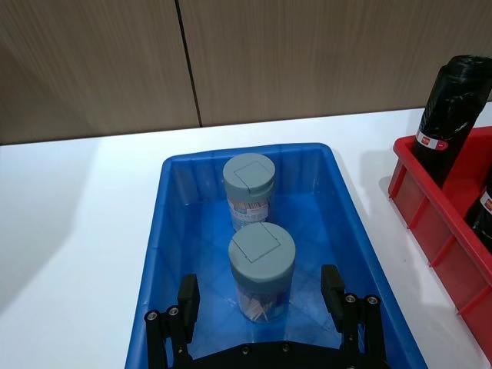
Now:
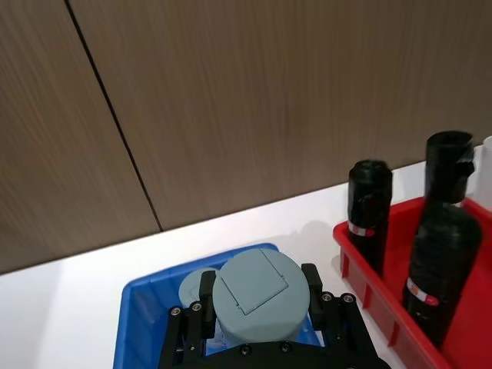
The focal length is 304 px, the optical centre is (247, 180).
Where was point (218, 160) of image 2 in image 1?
[274, 54]
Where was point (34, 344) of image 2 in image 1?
[73, 204]
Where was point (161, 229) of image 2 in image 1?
[200, 124]
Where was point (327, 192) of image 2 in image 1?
[384, 115]
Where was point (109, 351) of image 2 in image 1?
[142, 223]
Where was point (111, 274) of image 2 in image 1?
[147, 157]
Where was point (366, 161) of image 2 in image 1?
[465, 57]
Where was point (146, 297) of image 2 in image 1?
[185, 175]
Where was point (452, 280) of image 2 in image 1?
out of view
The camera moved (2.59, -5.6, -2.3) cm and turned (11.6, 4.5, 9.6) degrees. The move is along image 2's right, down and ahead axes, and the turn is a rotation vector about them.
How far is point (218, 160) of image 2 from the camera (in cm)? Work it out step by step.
Same point in image 1: (274, 54)
Lens distortion: small
With the camera's turn undone = (274, 54) rotated by (-11.6, -4.5, -9.6) degrees = (234, 121)
Parallax in y = 121 - 160 = -39 px
Pixels from centre = 121 - 180 = -59 px
Depth = (focal length * move down - pixels from centre * move ahead) / parallax = (304 * (-5.6) - (-59) * (-2.3)) / (-39) = (-1702.4 - 135.7) / (-39) = -1838.1 / (-39) = 47.1 cm
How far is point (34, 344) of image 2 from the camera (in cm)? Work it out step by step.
Same point in image 1: (73, 204)
Lens distortion: small
With the camera's turn undone = (73, 204) rotated by (-11.6, -4.5, -9.6) degrees = (43, 305)
Parallax in y = 305 - 344 = -39 px
Pixels from centre = 305 - 180 = 125 px
Depth = (focal length * move down - pixels from centre * move ahead) / parallax = (304 * (-5.6) - 125 * (-2.3)) / (-39) = (-1702.4 - (-287.5)) / (-39) = -1414.9 / (-39) = 36.3 cm
